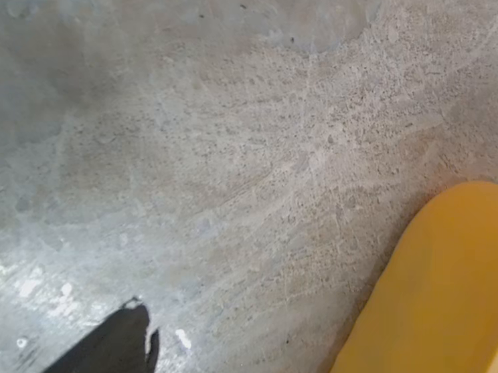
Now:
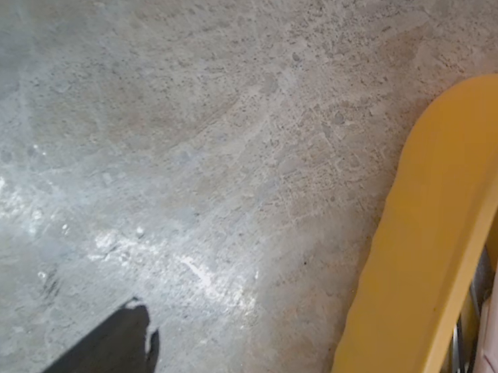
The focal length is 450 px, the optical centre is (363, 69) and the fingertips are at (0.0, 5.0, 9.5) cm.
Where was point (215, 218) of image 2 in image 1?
[218, 290]
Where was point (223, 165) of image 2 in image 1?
[239, 237]
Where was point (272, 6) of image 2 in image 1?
[323, 88]
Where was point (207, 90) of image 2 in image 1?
[245, 160]
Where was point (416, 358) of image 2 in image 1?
out of view
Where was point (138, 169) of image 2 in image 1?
[157, 233]
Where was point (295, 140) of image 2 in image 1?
[309, 219]
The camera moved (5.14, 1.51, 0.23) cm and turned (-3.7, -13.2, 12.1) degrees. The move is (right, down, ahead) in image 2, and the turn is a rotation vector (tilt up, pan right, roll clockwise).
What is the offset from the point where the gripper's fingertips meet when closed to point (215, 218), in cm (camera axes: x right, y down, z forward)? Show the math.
Match in image 1: (218, 290)
Lens distortion: small
Without the rotation = (218, 290) rotated by (3.7, 13.2, -12.1) degrees = (371, 262)
Shift in x = 371 - 215 = 156 px
Pixels from centre = 371 - 363 = 8 px
Depth = (focal length · move right - pixels from centre · move ahead) / shift = (450 · 5.14 - 8 · 0.23) / 156 = (2313 - 1.84) / 156 = 2311.16 / 156 = 14.8 cm
Right of the camera ≈ -4.8 cm
Down from the camera ≈ 4.6 cm
From the fingertips = (right, down, depth) - fingertips = (-4.8, 4.6, 14.8) - (0.0, 5.0, 9.5) = (-4.8, -0.4, 5.3) cm
If I closed now, would that point be between the fingertips? no
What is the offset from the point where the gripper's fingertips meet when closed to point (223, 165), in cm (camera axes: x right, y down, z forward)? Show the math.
Match in image 1: (239, 237)
Lens distortion: small
Without the rotation = (239, 237) rotated by (3.7, 13.2, -12.1) degrees = (379, 211)
Shift in x = 379 - 223 = 156 px
Pixels from centre = 379 - 363 = 16 px
Depth = (focal length · move right - pixels from centre · move ahead) / shift = (450 · 5.14 - 16 · 0.23) / 156 = (2313 - 3.68) / 156 = 2309.32 / 156 = 14.8 cm
Right of the camera ≈ -4.6 cm
Down from the camera ≈ 3.0 cm
From the fingertips = (right, down, depth) - fingertips = (-4.6, 3.0, 14.8) - (0.0, 5.0, 9.5) = (-4.6, -2.0, 5.3) cm
If I closed now, would that point be between the fingertips? no
